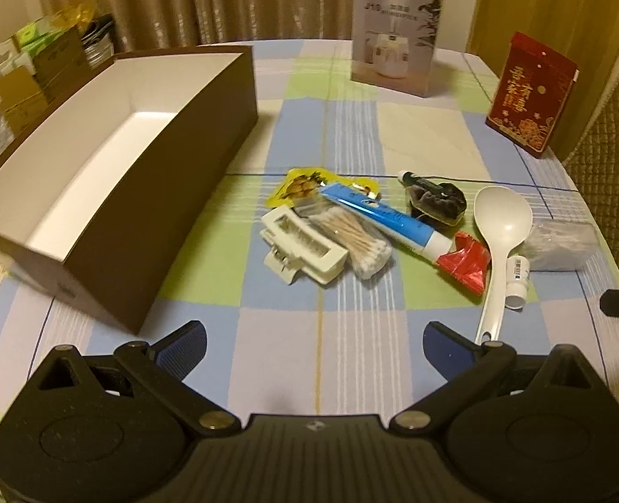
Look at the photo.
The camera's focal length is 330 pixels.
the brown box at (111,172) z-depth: 0.399 m.
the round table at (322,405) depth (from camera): 0.238 m.
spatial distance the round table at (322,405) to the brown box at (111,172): 0.401 m.
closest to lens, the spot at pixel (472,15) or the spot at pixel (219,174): The spot at pixel (219,174).
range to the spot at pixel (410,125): 0.448 m.
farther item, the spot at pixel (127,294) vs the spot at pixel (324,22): The spot at pixel (324,22).
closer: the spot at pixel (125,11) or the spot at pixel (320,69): The spot at pixel (320,69).
